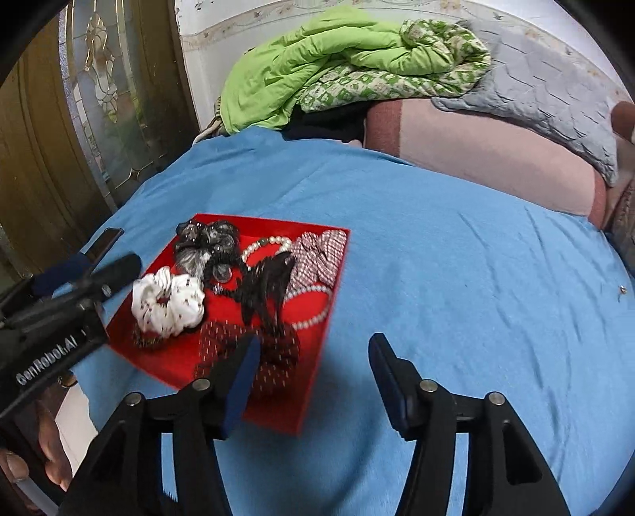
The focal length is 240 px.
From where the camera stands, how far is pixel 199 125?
93.6 centimetres

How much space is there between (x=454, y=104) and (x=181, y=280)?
65.7 cm

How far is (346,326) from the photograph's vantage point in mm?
241

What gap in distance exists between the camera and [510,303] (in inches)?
9.28

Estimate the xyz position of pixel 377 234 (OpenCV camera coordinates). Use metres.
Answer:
(0.092, -0.055, 0.335)

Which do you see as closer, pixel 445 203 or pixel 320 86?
pixel 445 203

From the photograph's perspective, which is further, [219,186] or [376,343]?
[219,186]

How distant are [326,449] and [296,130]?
71.2 centimetres

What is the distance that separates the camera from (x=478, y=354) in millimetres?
200

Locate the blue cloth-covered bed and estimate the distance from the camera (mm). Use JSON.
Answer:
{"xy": [457, 254], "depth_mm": 299}

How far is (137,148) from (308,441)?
3.705 feet

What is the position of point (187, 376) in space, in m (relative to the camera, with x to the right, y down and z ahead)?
(-0.122, 0.100, 0.200)

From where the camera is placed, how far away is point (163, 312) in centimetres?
19.9

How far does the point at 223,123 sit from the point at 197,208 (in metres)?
0.461

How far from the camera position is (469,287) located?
0.261 metres

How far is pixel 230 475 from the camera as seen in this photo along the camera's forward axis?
142mm

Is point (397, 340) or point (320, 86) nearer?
point (397, 340)

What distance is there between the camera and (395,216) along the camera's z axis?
0.362 m
